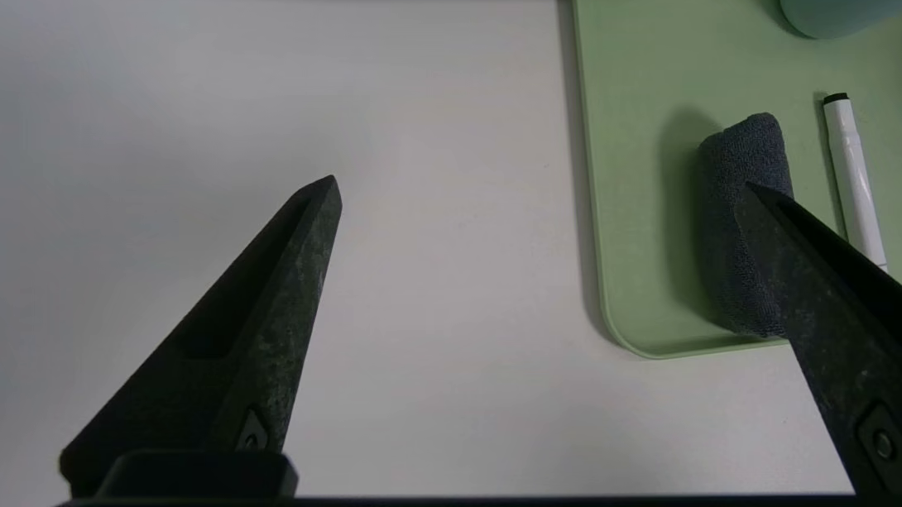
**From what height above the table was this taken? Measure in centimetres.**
The camera is at 30.1 centimeters.

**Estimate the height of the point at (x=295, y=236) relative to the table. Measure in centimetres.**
It's 19.6 centimeters up.

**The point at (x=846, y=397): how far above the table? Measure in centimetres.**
It's 22.8 centimeters up.

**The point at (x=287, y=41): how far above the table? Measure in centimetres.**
It's 0.0 centimeters up.

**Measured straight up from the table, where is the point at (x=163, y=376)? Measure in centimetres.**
It's 22.0 centimeters up.

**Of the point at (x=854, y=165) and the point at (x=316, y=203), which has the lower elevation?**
It's the point at (x=854, y=165).

